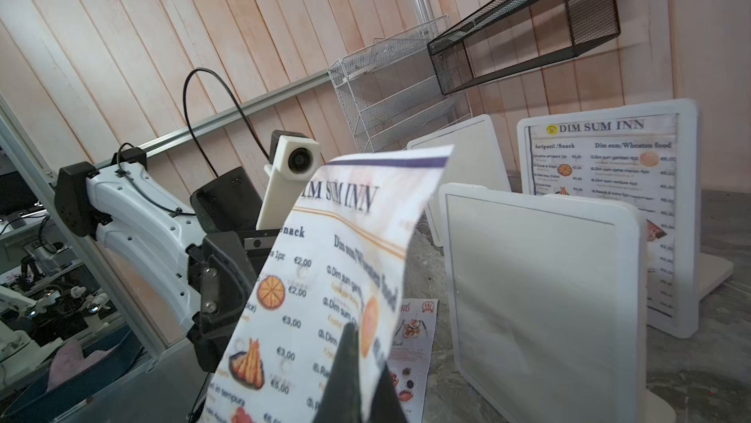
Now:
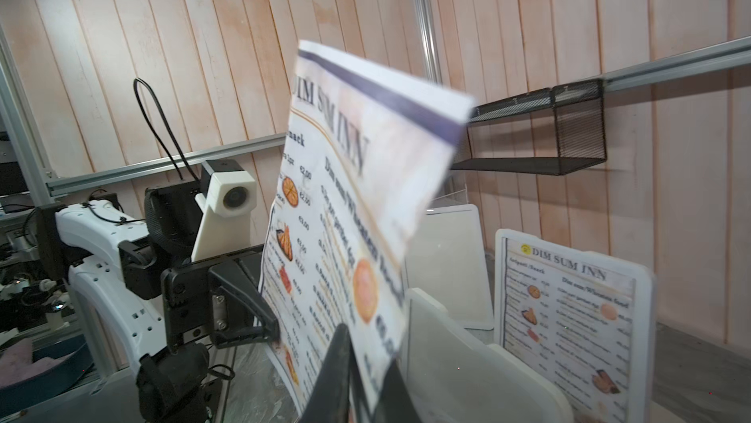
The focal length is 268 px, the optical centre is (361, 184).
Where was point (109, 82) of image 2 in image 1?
[85, 68]
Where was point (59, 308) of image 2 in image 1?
[95, 310]
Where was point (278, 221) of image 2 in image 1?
moved
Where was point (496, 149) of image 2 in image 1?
[498, 62]
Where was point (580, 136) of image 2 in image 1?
[591, 17]
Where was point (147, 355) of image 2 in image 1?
[193, 313]
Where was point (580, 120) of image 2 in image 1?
[590, 1]
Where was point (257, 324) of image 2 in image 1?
moved
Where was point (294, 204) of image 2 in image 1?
moved
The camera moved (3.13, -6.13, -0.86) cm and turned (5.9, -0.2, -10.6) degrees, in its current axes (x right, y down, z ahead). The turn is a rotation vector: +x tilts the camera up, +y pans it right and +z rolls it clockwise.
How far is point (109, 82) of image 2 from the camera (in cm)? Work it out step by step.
In image 1: (85, 68)
Lens distortion: small
Without the rotation = (85, 68) rotated by (-5.9, 0.2, 10.6) degrees = (122, 54)
Shift in y = 54 - 82 = -28 px
Pixels from centre = 54 - 184 = -130 px
Depth = (focal length × move down - pixels from centre × move ahead) / shift = (268 × (-6.13) - (-130) × (-0.86)) / (-28) = (-1642.84 - 111.8) / (-28) = -1754.64 / (-28) = 62.7 cm
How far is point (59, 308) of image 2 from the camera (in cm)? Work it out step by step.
In image 1: (95, 310)
Lens distortion: small, but non-square pixels can throw off triangulation
Depth by eye ≈ 85.5 cm
